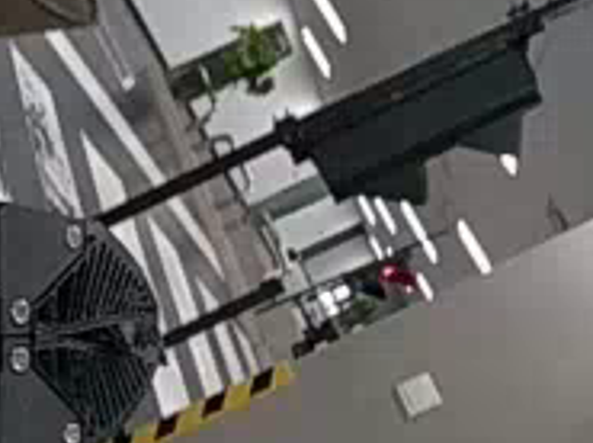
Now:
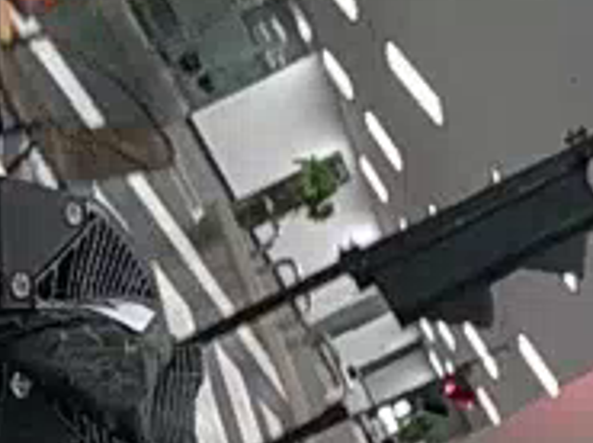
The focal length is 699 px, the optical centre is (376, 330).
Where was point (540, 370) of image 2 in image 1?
[476, 256]
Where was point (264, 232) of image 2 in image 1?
[200, 106]
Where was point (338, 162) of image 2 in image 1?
[278, 32]
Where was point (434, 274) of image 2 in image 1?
[370, 148]
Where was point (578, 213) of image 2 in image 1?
[515, 91]
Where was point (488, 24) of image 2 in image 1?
out of view
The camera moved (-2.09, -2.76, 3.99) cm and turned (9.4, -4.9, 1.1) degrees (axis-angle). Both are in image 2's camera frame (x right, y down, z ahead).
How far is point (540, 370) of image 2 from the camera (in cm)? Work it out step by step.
Same point in image 1: (476, 256)
Lens distortion: small
Without the rotation = (476, 256) rotated by (-9.4, 4.9, -1.1) degrees = (537, 368)
Disparity in x = 537 - 540 = -3 px, too small to triangulate
Estimated depth ≈ 694.1 cm
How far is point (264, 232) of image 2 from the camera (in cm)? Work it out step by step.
Same point in image 1: (200, 106)
Lens distortion: small
Without the rotation = (200, 106) rotated by (-9.4, 4.9, -1.1) degrees = (265, 233)
Disparity in x = 265 - 264 = 1 px, too small to triangulate
Estimated depth ≈ 955.8 cm
